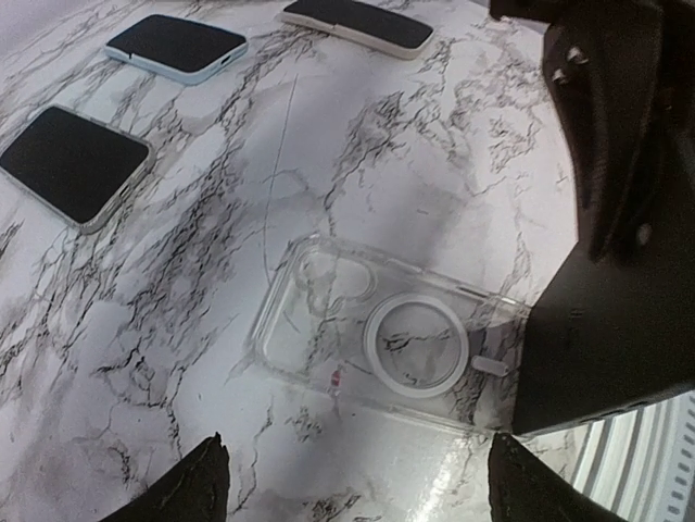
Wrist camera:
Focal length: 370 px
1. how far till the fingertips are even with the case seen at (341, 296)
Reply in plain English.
Only counting the approach direction, the case seen at (341, 296) is forward of the fingertip plane by 10.5 cm.
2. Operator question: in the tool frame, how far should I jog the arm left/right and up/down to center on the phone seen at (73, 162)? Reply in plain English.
In the tool frame, pointing the fingers straight at the phone seen at (73, 162) calls for a shift of 19.7 cm left and 7.2 cm up.
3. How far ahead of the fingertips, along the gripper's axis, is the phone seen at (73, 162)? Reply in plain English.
The forward distance from the fingertips along the tool axis to the phone seen at (73, 162) is 14.6 cm.
